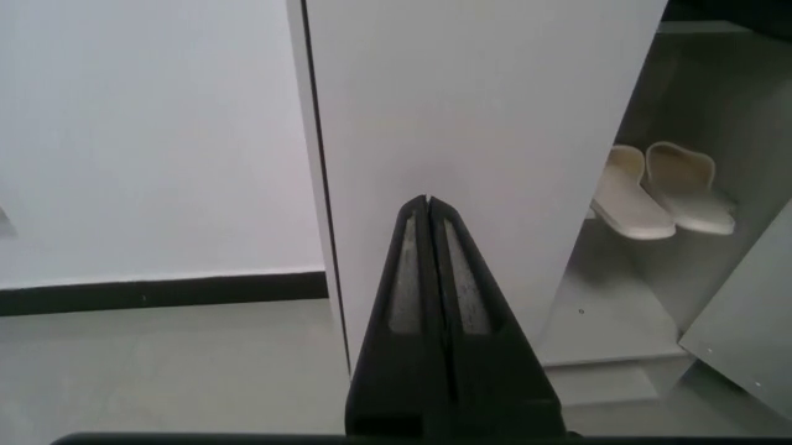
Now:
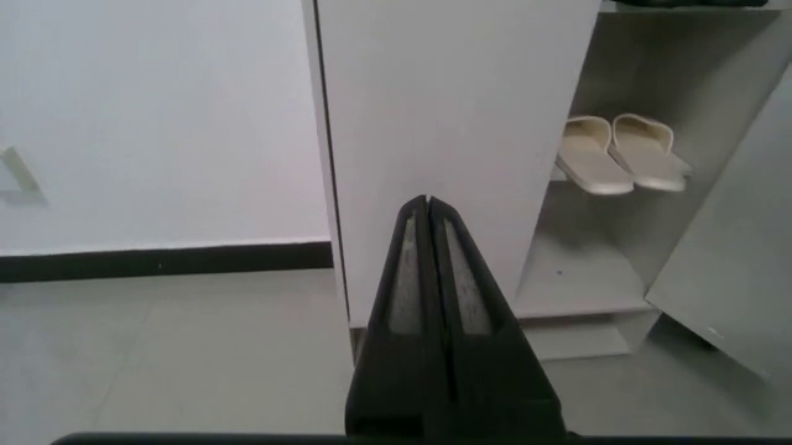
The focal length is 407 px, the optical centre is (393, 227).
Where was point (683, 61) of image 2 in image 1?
[726, 81]
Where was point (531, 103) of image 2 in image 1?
[564, 143]
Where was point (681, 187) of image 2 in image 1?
[729, 229]
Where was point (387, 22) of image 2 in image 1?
[392, 52]
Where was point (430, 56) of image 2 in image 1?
[444, 91]
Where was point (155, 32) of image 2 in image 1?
[129, 51]
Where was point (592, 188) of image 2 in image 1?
[627, 232]
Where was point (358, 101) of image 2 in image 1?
[356, 145]
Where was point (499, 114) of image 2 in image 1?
[525, 156]
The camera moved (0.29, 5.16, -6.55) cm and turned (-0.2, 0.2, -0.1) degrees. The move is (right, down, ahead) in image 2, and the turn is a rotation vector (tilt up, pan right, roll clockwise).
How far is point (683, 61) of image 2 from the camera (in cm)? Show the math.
Same point in image 1: (726, 81)
Lens distortion: small
Corrected for the turn = (726, 81) rotated by (0.2, -0.2, 0.1) degrees = (724, 80)
Shift in x = 724 − 683 = 41 px
Pixels from centre = 724 − 393 = 331 px
Depth = (focal length × move right − pixels from centre × move ahead) / shift = (407 × 0.29 − 331 × (-6.55)) / 41 = (118.03 − (-2168.05)) / 41 = 2286.08 / 41 = 55.8 cm
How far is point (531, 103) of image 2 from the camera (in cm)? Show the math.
Same point in image 1: (564, 143)
Lens distortion: small
Corrected for the turn = (564, 143) rotated by (0.2, -0.2, 0.1) degrees = (563, 142)
Shift in y = 142 − 103 = 39 px
Pixels from centre = 142 − 227 = -85 px
Depth = (focal length × move down − pixels from centre × move ahead) / shift = (407 × 5.16 − (-85) × (-6.55)) / 39 = (2100.12 − 556.75) / 39 = 1543.37 / 39 = 39.6 cm
